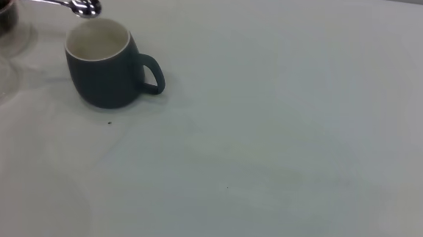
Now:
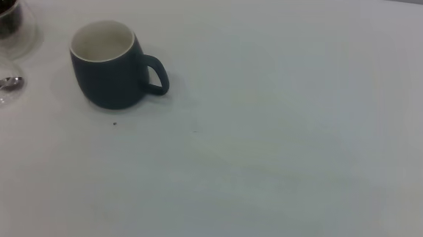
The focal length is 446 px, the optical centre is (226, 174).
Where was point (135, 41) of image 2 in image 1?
[131, 40]
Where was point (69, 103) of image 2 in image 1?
[64, 102]
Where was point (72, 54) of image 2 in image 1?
[67, 53]
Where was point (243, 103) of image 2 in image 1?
[239, 103]
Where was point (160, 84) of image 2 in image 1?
[155, 83]
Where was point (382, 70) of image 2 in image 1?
[378, 70]
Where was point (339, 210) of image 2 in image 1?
[334, 210]
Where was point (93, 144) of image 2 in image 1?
[88, 144]
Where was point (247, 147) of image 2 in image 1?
[243, 146]
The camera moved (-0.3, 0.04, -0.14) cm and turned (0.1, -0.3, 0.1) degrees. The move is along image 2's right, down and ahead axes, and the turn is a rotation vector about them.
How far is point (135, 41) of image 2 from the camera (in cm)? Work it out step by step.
In image 1: (131, 40)
Lens distortion: small
Corrected for the turn = (131, 40) rotated by (-0.1, 0.3, -0.1) degrees = (133, 41)
Shift in x = 133 − 135 = -2 px, too small to triangulate
Estimated depth ≈ 55.4 cm
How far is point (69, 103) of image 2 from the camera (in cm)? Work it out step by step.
In image 1: (64, 102)
Lens distortion: small
Corrected for the turn = (64, 102) rotated by (-0.1, 0.3, -0.1) degrees = (67, 103)
Shift in x = 67 − 69 = -2 px, too small to triangulate
Estimated depth ≈ 61.8 cm
